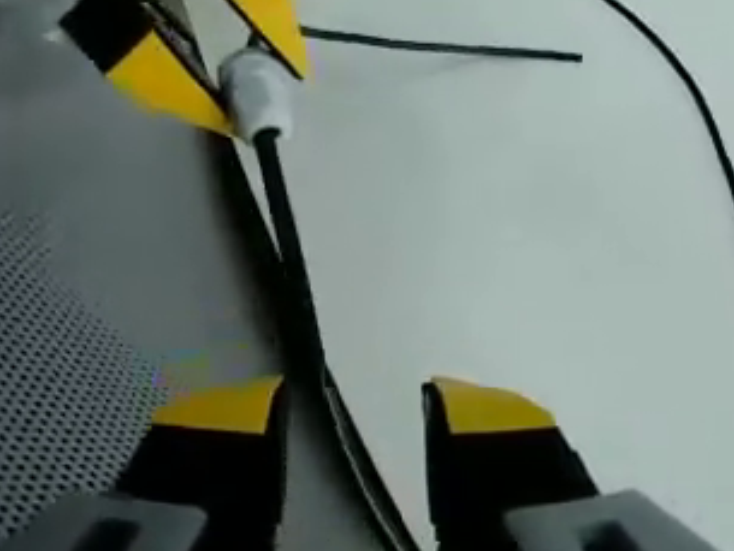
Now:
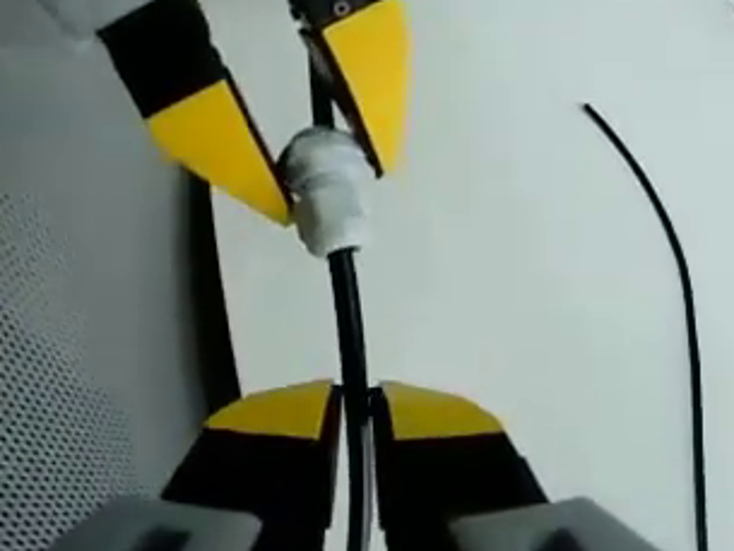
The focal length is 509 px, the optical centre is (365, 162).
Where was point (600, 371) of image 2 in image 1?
[632, 201]
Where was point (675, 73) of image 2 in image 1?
out of view
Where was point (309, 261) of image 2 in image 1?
[325, 166]
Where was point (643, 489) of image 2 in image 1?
[709, 310]
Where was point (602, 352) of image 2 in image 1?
[630, 183]
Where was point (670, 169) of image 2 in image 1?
[658, 4]
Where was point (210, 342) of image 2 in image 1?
[255, 261]
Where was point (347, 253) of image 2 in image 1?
moved
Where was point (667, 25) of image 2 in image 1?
out of view
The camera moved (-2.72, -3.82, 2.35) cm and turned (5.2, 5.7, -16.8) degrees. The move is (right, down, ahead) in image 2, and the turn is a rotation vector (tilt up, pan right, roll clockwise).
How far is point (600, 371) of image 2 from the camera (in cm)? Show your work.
Match in image 1: (632, 201)
Lens distortion: too large to triangulate
Depth by eye ~ 28.6 cm
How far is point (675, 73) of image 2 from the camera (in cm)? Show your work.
Match in image 1: out of view, so can't triangulate
Depth by eye ~ 55.0 cm
